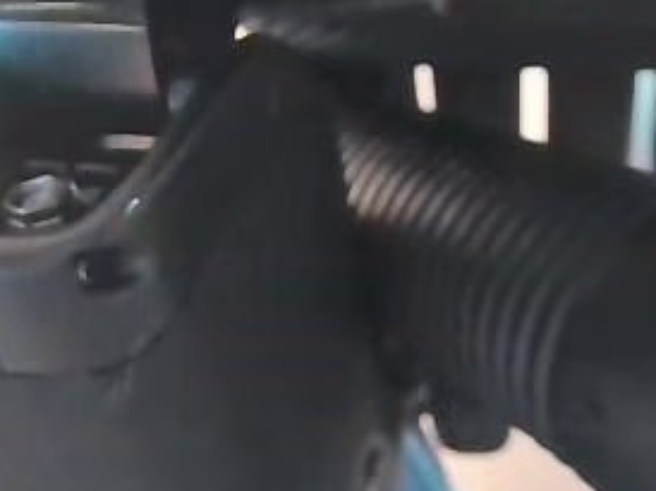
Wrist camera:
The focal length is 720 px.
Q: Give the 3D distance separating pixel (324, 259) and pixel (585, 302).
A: 2.9 cm
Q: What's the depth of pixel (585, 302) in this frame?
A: 6.9 cm
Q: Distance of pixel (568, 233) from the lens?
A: 7.4 cm
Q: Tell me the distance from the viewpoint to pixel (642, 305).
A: 6.5 cm
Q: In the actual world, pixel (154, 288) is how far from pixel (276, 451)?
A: 2.3 cm
